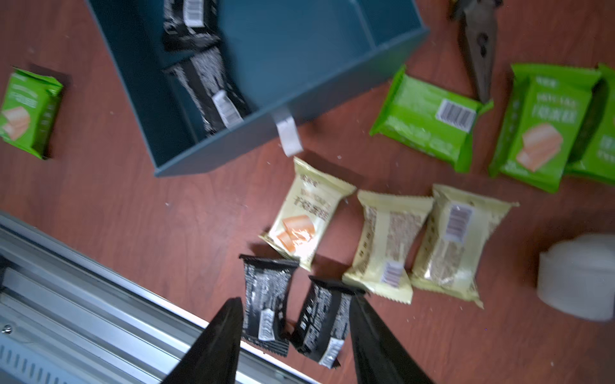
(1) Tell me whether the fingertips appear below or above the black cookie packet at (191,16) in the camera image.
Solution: below
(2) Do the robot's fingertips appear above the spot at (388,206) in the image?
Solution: no
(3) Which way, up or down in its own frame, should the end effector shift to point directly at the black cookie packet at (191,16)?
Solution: up
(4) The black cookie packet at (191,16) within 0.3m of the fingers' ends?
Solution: yes
